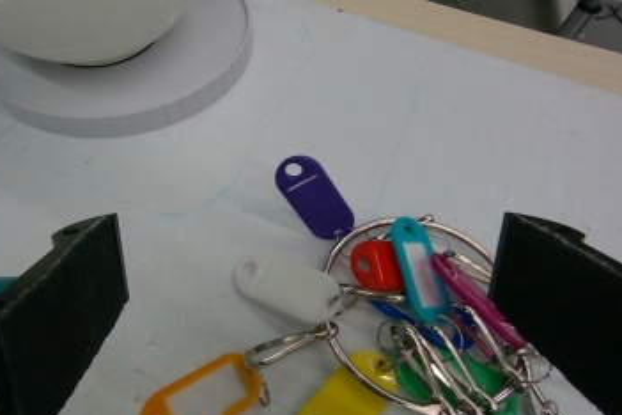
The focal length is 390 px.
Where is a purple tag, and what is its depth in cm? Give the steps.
Position in the image: (305, 187)
Edge pixels: (295, 210), (332, 185)
Span in the image = √((332 − 295)² + (210 − 185)²) = 45 px
Physical span ≈ 2.0 cm
Distance = focal length × physical span ÷ span in the image = 390 × 2.0 ÷ 45 = 17.3 cm
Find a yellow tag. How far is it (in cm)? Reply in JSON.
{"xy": [344, 403], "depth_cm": 14.4}
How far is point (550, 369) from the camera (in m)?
0.153
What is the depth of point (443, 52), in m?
0.258
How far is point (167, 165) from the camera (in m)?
0.203
